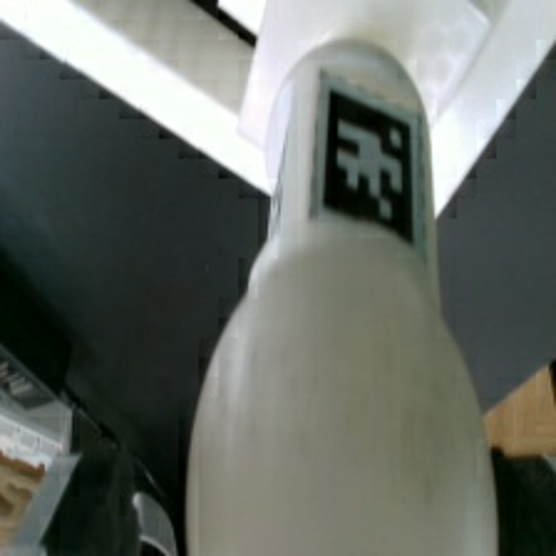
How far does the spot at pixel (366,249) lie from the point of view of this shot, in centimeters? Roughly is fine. 8
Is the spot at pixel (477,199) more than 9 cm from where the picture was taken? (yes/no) yes
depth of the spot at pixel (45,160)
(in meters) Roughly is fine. 0.25
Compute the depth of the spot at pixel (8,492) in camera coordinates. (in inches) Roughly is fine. 25
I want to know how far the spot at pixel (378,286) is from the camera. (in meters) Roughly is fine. 0.07
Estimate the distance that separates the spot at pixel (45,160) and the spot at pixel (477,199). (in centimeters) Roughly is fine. 26
